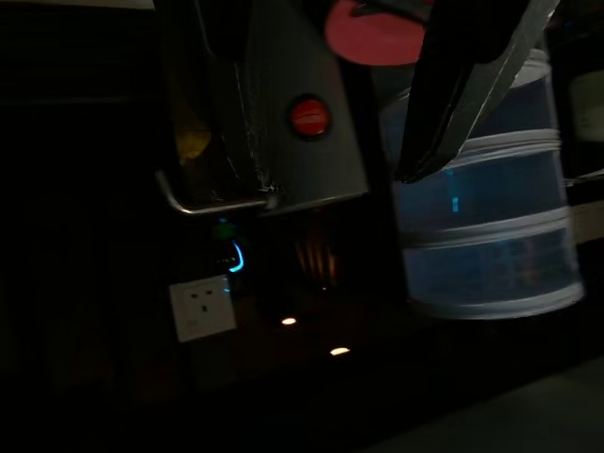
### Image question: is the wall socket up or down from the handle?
Down.

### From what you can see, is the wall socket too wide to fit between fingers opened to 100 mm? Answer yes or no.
No.

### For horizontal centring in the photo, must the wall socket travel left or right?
Right.

